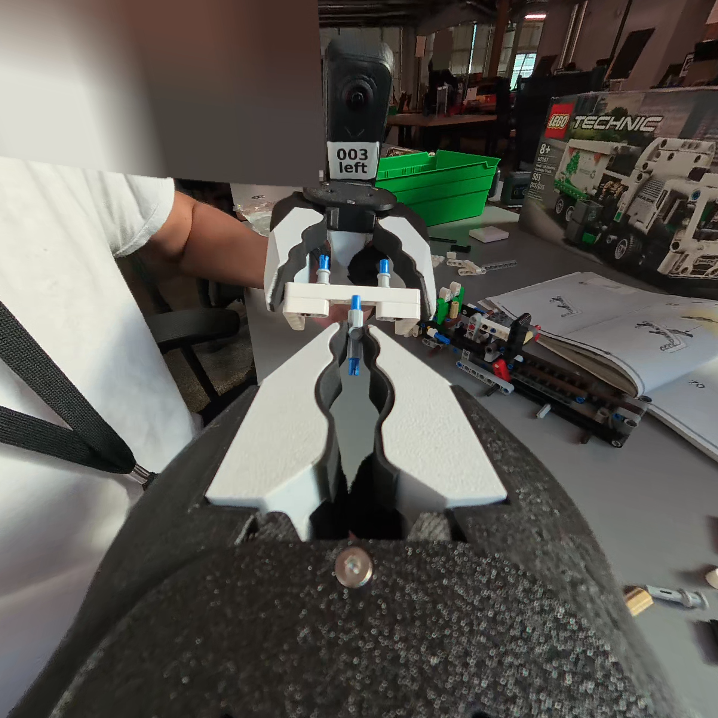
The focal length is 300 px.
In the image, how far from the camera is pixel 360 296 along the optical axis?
155 mm

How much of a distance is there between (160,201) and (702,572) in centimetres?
51.3

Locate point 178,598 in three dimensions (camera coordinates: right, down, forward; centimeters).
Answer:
(-2.7, 3.7, 4.6)

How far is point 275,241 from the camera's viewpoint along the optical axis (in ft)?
0.571

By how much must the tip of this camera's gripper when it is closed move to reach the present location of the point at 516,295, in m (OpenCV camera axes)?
(0.203, -0.066, 0.233)

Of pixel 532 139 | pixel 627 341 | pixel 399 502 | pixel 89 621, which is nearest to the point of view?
pixel 89 621

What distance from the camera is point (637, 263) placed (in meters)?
0.396

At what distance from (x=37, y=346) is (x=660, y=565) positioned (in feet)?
1.218

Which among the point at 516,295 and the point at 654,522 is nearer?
the point at 654,522

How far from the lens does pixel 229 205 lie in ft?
7.173

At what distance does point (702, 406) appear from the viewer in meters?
0.236

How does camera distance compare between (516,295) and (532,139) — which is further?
(532,139)

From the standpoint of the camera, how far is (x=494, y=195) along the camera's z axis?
74.7 cm

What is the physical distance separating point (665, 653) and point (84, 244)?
0.433 m

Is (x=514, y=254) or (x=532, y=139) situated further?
(x=532, y=139)

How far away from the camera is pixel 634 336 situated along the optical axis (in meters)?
0.277

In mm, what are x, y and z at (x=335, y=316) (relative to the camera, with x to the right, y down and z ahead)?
(-21, -39, 272)

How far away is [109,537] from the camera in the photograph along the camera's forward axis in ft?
0.671

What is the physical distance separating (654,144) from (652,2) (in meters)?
7.167

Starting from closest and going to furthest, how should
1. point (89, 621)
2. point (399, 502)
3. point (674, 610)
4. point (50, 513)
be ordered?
point (89, 621) < point (399, 502) < point (674, 610) < point (50, 513)

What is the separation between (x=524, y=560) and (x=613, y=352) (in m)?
0.286

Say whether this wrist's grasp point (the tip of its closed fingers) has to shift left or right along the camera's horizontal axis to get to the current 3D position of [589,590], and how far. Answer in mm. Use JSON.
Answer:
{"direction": "right", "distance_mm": 39}

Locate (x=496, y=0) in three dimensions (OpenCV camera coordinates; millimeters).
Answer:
(2260, -5904, 4967)

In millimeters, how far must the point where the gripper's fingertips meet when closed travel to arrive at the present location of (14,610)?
225

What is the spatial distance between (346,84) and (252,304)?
0.283 metres

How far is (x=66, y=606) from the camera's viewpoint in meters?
0.169

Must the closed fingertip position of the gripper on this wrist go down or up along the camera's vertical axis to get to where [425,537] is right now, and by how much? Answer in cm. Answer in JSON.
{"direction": "down", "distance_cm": 4.9}
